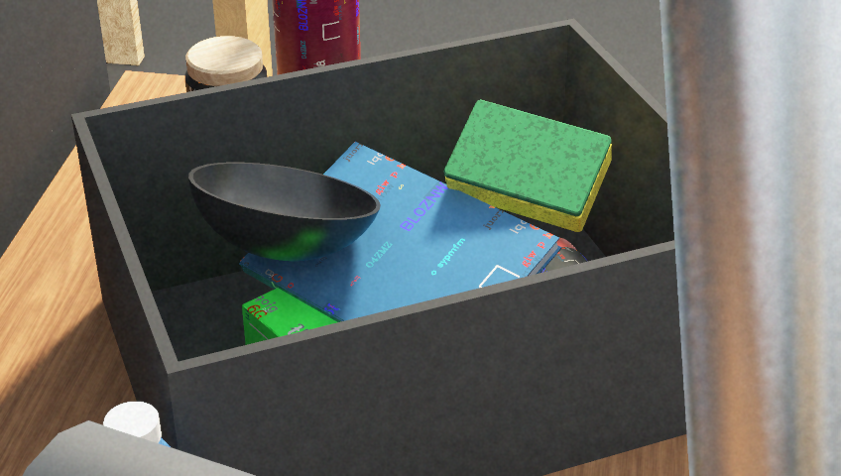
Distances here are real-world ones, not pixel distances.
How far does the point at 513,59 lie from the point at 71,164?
1.377 feet

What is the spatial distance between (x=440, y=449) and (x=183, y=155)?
314 mm

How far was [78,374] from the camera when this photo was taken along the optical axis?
42.44 inches

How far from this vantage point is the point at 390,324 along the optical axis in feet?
2.83

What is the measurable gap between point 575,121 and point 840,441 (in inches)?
24.19

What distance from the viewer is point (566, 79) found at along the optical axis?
3.884ft

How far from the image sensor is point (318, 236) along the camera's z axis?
965 mm

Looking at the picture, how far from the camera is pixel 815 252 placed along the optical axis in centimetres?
54.7

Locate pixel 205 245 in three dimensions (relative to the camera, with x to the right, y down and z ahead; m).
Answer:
(-0.168, 0.006, 1.147)

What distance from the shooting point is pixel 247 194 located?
1.06m

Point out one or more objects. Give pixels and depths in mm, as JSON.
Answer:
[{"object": "sponge", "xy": [530, 165], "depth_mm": 1030}]

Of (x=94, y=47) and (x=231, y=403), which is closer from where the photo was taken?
(x=231, y=403)

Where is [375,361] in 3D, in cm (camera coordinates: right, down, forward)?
(-2.7, 7.4, 87.6)

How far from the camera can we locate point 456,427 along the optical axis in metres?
0.94

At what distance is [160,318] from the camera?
0.86 metres

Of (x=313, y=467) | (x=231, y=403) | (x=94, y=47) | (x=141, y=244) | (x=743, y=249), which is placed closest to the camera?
(x=743, y=249)

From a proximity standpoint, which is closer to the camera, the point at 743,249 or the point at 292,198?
the point at 743,249

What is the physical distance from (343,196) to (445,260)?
99mm
